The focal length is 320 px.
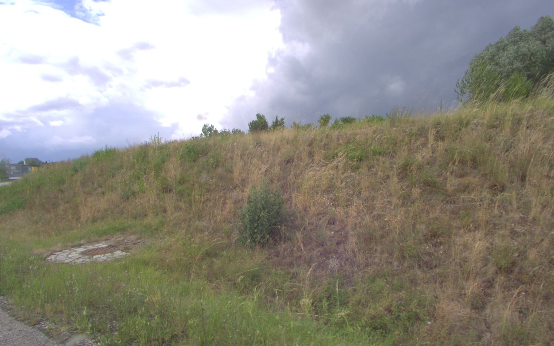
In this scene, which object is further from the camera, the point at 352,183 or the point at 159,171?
the point at 159,171

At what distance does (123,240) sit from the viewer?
7847mm

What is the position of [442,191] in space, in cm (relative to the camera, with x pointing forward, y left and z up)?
(614, -320, -34)

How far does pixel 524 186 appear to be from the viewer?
562 centimetres

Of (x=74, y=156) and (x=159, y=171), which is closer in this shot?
(x=159, y=171)

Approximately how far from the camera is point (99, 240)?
801 cm

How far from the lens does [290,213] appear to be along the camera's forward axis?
6.55m

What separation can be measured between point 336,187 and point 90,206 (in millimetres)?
8761

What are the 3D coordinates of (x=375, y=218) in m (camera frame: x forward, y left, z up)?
(6.21, -1.94, -0.86)

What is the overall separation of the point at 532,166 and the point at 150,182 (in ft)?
35.9

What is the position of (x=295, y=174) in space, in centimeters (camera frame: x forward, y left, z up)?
(848, -50, -5)

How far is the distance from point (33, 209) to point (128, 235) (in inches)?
363

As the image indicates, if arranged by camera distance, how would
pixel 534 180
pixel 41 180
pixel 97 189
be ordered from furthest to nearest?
pixel 41 180 → pixel 97 189 → pixel 534 180

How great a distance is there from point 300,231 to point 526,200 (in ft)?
13.1

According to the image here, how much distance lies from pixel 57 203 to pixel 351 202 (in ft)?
42.2

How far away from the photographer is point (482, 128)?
7.28 m

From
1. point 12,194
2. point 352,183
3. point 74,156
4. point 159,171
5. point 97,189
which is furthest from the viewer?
point 74,156

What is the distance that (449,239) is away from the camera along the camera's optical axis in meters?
5.15

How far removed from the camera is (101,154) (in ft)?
57.2

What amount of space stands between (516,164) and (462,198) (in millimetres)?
1286

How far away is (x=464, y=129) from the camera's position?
7.54m

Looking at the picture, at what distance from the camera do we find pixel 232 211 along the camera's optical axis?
8.00 m

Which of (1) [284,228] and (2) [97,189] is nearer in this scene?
(1) [284,228]
